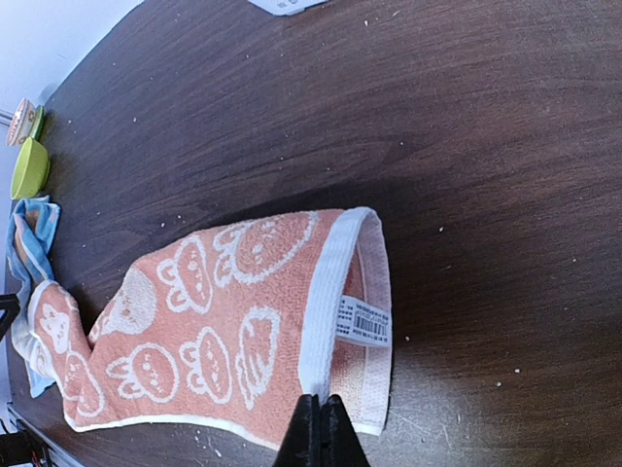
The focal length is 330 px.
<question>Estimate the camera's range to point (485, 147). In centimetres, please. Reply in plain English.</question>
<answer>It's 16.2 centimetres away.</answer>
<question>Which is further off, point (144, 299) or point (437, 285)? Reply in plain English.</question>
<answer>Point (144, 299) is further away.</answer>
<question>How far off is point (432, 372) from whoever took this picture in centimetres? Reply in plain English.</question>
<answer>Roughly 15.4 centimetres from the viewpoint.</answer>
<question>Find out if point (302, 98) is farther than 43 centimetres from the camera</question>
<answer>no</answer>
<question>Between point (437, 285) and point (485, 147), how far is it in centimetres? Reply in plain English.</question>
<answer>8.0 centimetres or so.</answer>
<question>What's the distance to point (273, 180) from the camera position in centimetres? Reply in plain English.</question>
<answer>21.7 centimetres or so.</answer>
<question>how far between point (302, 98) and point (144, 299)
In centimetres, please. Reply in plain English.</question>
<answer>Roughly 18.3 centimetres in a straight line.</answer>
